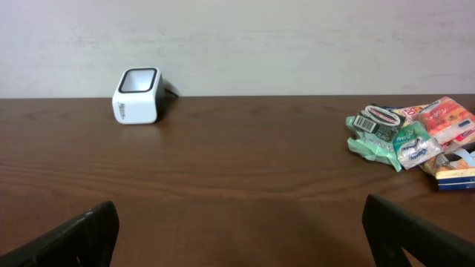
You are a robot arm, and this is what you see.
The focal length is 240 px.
- the packets seen at [413, 139] camera distance: 36.2 cm
- required lateral move for the scanner seen at [137, 94]: left
- estimated depth of the scanner seen at [137, 94]: 47.9 cm
- left/right shift for the packets seen at [413, 139]: 26.9 cm right
